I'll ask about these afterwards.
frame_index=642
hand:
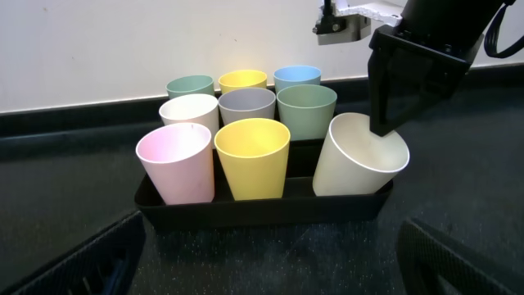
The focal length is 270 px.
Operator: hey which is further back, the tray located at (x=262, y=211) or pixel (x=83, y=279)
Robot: the tray located at (x=262, y=211)
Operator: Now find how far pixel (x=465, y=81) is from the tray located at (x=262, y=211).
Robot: approx. 492 millimetres
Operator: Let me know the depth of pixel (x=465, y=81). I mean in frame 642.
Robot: approx. 499 millimetres
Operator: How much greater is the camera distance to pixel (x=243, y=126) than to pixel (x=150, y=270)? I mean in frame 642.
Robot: approx. 61 millimetres
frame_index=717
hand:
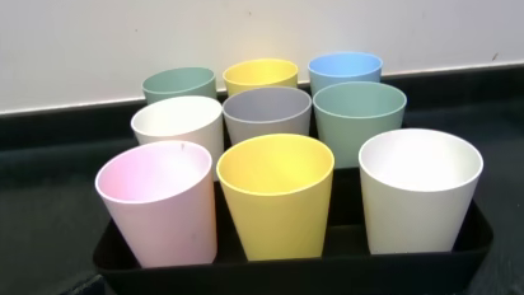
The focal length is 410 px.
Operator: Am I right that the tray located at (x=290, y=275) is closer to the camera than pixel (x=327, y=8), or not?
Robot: yep
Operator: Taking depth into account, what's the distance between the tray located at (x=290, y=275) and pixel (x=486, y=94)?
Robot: approx. 371 millimetres
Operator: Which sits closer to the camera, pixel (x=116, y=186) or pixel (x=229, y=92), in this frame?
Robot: pixel (x=116, y=186)
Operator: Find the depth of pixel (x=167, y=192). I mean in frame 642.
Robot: approx. 271 millimetres
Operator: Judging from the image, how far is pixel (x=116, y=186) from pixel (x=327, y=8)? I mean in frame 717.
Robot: approx. 292 millimetres
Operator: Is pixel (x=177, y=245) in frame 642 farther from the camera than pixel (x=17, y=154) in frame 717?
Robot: nope
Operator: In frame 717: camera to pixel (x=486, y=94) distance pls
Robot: approx. 490 millimetres
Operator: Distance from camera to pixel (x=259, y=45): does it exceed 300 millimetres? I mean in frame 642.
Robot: yep
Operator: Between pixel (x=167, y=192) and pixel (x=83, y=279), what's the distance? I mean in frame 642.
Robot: approx. 211 millimetres
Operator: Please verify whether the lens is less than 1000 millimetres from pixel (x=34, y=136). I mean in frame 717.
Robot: yep
